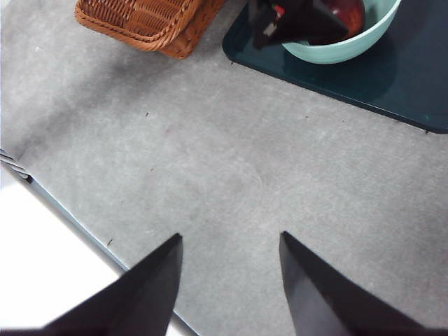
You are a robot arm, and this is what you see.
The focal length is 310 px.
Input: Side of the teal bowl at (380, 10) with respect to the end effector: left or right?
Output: right
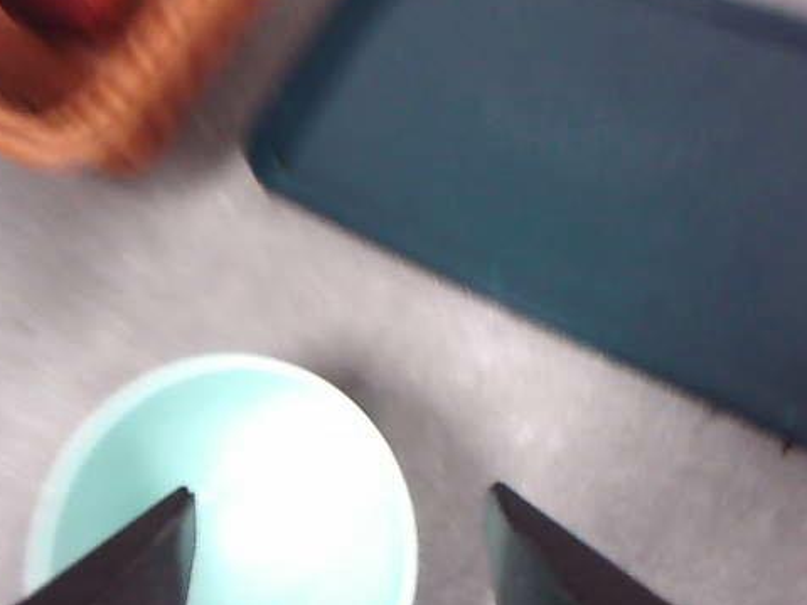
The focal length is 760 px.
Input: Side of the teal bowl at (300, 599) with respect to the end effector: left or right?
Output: left
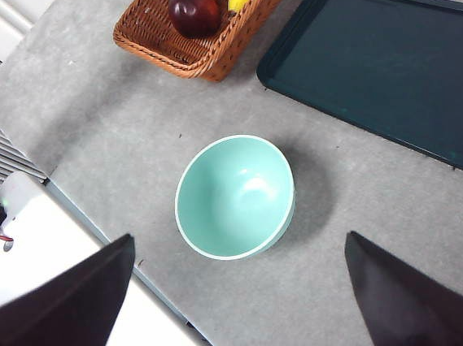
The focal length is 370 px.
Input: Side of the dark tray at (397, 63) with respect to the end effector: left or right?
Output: right
